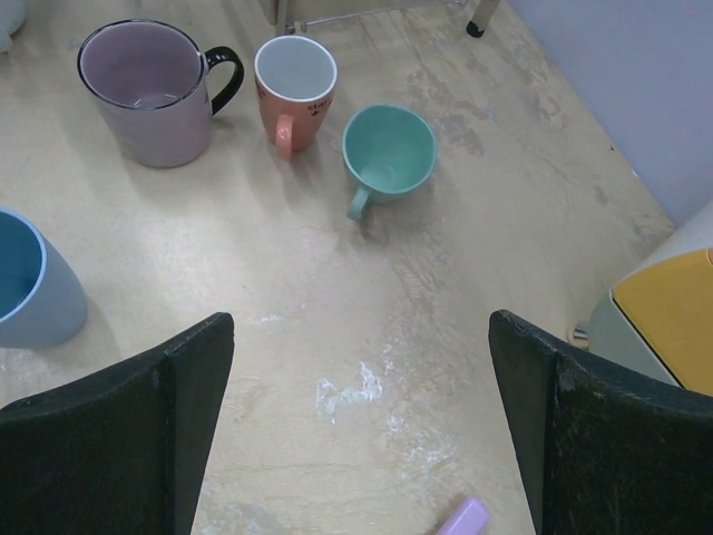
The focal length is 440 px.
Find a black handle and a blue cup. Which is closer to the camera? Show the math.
Black handle: pixel (218, 55), depth ≈ 35.8 cm
Blue cup: pixel (390, 149), depth ≈ 43.1 cm
Compare the depths: 35.8 < 43.1
Closer to the camera: black handle
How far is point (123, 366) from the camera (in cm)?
9.8
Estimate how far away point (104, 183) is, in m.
0.383
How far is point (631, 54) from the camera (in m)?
0.485
